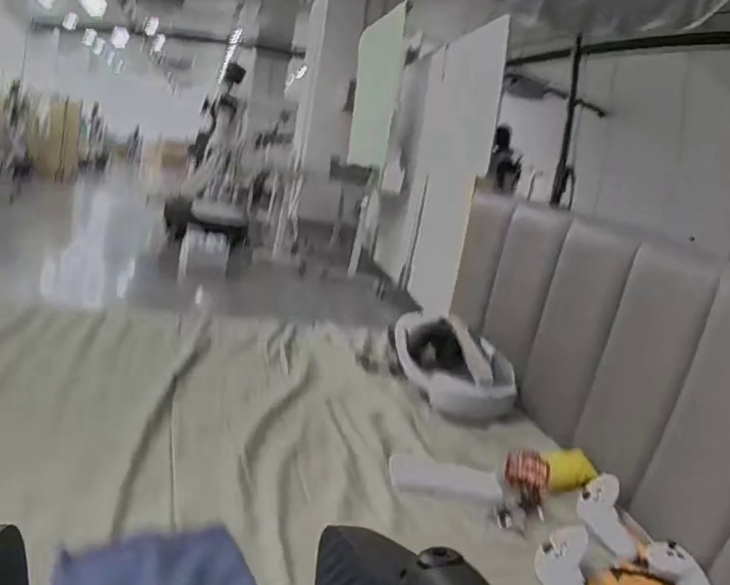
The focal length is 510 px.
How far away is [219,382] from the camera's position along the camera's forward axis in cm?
75.4

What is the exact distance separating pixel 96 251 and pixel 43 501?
3.48 metres

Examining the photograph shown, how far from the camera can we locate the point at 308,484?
22.28 inches

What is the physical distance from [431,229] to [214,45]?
487.4 centimetres

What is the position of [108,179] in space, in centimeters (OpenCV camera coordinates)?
(-318.1, -150.8, 589.7)

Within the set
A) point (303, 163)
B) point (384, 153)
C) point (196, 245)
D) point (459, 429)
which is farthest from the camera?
point (303, 163)

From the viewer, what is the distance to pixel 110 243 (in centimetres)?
370.4

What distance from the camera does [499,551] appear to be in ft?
1.75

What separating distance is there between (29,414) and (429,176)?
3.30 meters

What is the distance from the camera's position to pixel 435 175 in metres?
3.45

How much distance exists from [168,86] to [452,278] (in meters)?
5.23

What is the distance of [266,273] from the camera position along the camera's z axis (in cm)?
369.8

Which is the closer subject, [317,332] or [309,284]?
[317,332]

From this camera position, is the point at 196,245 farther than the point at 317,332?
Yes

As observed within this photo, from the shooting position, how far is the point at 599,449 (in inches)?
28.59

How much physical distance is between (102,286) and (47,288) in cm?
34.0

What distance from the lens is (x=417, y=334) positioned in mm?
999

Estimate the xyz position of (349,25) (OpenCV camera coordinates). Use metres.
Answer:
(0.013, -3.052, 5.572)

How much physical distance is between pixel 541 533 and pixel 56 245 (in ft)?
12.47

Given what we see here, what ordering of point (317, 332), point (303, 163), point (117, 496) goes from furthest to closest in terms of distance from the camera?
point (303, 163) → point (317, 332) → point (117, 496)

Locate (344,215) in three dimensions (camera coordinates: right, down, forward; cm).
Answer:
(-20.1, -82.2, 559.4)

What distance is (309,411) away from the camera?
2.413ft

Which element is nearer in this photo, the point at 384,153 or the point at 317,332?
the point at 317,332
